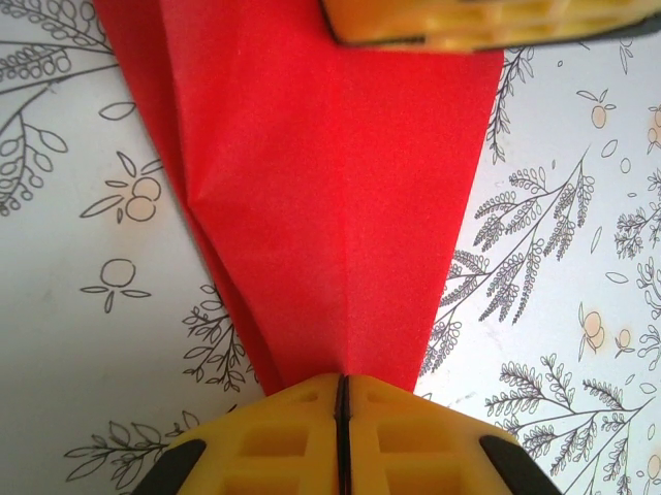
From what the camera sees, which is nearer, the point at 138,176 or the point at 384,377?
the point at 138,176

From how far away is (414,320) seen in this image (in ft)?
0.339

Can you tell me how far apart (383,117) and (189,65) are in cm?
4.6

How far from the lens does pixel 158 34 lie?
0.076 m

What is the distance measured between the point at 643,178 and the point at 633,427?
95 millimetres

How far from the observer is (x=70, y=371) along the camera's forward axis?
7.2cm

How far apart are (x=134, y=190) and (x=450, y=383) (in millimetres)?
92

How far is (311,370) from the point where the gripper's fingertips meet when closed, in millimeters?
10

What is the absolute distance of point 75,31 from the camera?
7.3 cm

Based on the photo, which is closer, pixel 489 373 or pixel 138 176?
pixel 138 176

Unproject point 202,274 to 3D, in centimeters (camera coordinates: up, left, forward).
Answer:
(-0.5, 2.7, 8.2)

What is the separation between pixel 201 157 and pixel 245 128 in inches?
0.42

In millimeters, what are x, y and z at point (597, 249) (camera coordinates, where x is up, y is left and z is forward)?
(0, -93, 141)

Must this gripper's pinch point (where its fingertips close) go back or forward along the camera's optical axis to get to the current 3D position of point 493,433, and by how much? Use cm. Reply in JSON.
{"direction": "back", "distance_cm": 3.0}

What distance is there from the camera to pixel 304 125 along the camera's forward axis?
89 millimetres

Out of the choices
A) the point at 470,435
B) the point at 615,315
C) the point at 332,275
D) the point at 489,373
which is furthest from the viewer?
the point at 615,315

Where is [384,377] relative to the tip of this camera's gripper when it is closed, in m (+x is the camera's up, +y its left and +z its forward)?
(0.002, -0.011, 0.007)

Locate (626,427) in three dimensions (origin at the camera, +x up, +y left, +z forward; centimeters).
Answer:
(-6.7, -10.8, 14.8)

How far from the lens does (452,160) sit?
0.359 ft

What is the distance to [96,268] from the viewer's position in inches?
2.91

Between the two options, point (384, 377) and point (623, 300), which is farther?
point (623, 300)

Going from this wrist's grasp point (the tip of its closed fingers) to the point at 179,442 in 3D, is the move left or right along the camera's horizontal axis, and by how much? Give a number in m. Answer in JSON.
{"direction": "left", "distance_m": 0.026}

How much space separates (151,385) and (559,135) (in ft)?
0.455

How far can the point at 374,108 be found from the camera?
98 mm

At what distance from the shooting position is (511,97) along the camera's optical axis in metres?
0.123

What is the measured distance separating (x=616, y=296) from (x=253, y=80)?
0.145 m

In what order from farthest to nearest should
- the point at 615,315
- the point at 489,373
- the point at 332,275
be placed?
the point at 615,315
the point at 489,373
the point at 332,275
